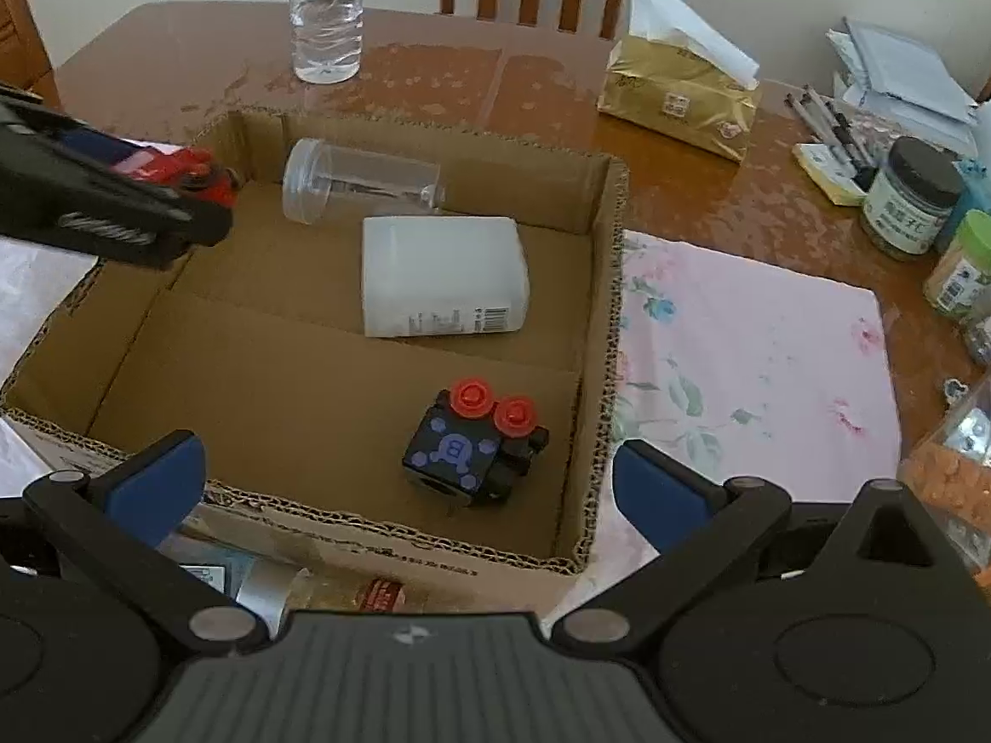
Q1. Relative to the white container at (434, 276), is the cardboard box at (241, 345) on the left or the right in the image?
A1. left

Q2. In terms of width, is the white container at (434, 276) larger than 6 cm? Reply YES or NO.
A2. YES

